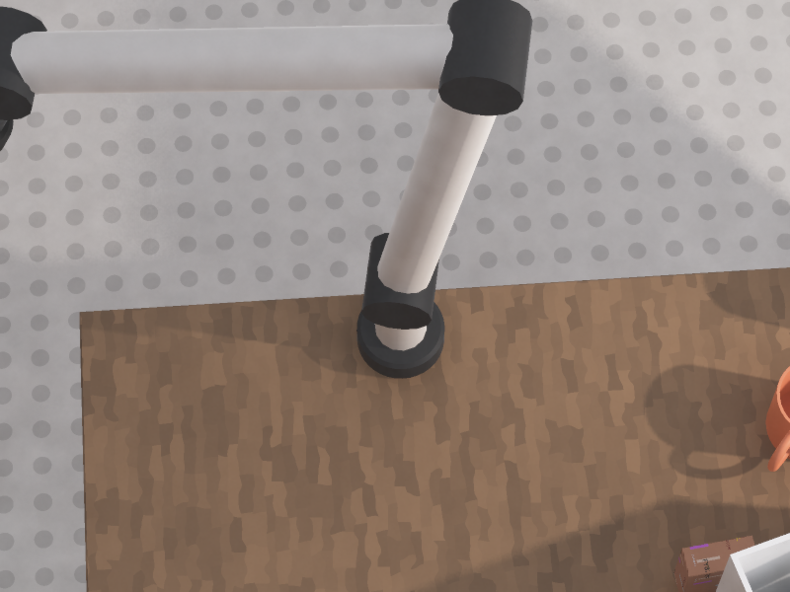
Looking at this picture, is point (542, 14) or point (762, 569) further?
point (542, 14)

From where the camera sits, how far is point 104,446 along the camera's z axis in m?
2.758

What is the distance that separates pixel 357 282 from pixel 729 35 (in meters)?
0.647

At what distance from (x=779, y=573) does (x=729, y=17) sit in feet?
4.616

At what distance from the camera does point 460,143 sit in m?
2.300

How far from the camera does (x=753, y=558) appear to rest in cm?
251.0

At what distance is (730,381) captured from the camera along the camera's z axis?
278.6cm

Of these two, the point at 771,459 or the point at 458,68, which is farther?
the point at 771,459

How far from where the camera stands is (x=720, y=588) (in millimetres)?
2572

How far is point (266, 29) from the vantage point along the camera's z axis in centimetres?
224.8

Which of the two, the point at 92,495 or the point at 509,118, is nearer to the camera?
the point at 92,495

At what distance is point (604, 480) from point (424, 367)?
0.712 feet

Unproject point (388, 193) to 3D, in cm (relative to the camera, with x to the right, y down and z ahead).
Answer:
(-0.9, -14.1, 373.2)

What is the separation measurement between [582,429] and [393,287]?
0.284 m

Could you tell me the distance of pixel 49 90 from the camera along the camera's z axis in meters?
2.302

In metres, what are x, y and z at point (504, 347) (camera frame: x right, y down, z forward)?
(0.113, 0.054, 2.800)

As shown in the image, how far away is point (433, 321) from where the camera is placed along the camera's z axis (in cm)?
277.4

